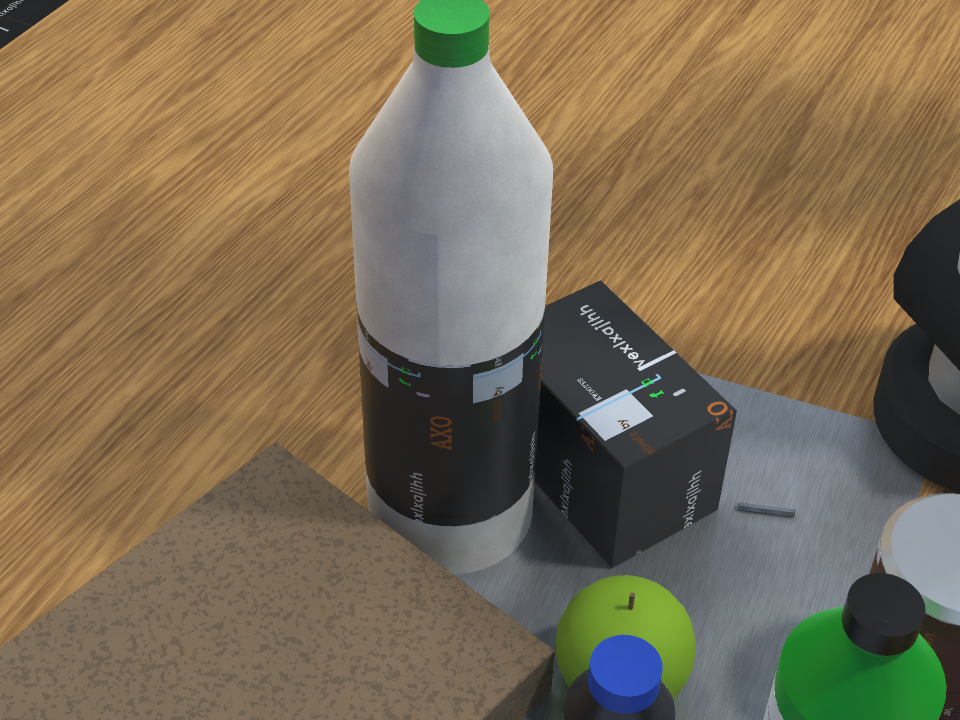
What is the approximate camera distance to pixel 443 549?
81.1cm

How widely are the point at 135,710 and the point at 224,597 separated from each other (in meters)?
0.07

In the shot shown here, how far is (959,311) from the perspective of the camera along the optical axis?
0.82 metres

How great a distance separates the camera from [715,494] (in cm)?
84.4

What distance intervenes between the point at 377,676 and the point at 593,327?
21.9 cm

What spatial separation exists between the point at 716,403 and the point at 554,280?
0.21 metres

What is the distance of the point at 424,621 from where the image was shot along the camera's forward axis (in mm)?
761

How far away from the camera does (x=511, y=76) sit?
44.45 inches

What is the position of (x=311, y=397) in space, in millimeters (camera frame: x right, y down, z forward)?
(-96, 21, 911)

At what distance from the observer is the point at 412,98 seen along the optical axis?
0.65 metres

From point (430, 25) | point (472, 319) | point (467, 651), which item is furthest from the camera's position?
point (467, 651)

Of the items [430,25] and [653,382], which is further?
[653,382]

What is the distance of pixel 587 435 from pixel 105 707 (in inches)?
10.30

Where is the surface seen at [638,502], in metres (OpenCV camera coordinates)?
(0.079, 0.071, 0.801)

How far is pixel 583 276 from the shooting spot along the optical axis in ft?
3.23

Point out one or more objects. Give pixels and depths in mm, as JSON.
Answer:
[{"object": "box", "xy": [625, 427], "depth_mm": 790}]

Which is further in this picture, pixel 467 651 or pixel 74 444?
pixel 74 444

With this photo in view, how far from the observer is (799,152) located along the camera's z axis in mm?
1074
